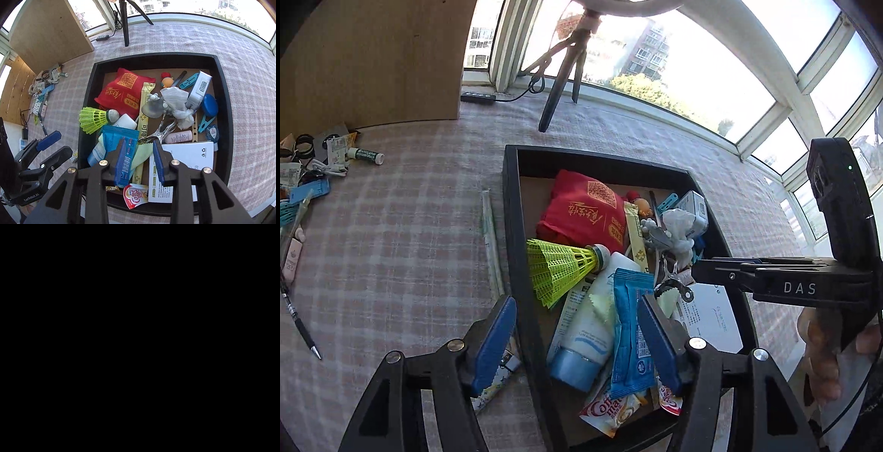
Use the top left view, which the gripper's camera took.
camera range to the coffee sachet at 135,194 ... 178 mm
lens-to-blue wipes packet at 115,134 distance ... 189 mm
distance from camera to the metal clip at 160,130 ... 194 mm
depth reading for the red pouch at 124,91 ... 214 mm
farther one between the surface at 65,147 and the yellow-green shuttlecock at 93,118 ... The yellow-green shuttlecock at 93,118
